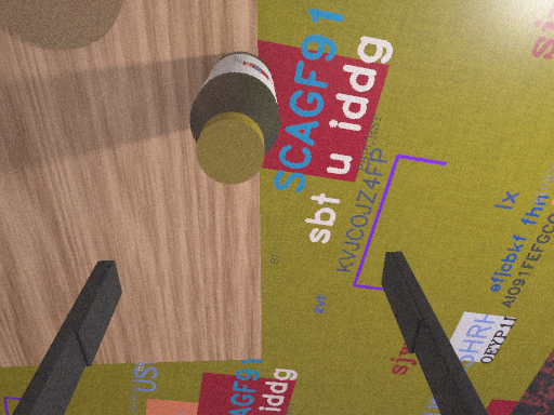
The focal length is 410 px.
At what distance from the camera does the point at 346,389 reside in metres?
0.484

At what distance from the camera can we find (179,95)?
0.320m

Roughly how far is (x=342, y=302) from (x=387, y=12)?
0.884 feet

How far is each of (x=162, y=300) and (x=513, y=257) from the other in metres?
0.350

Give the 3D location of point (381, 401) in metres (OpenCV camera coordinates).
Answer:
(0.126, 0.234, 0.496)

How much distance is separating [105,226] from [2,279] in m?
0.120

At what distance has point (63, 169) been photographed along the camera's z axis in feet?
1.125

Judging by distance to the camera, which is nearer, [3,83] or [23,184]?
[3,83]

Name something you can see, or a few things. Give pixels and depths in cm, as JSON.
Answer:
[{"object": "bottle", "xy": [232, 131], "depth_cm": 17.6}]

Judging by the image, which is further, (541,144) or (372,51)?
(541,144)

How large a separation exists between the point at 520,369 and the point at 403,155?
12.64 inches

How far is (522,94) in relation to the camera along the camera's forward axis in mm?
332

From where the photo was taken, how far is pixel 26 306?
1.334 ft

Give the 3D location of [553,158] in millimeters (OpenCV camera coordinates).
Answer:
(241, -43, 359)

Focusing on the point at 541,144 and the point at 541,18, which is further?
the point at 541,144

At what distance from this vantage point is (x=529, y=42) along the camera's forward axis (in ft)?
1.029

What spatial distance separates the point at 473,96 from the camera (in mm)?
331

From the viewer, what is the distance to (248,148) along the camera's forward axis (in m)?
0.180
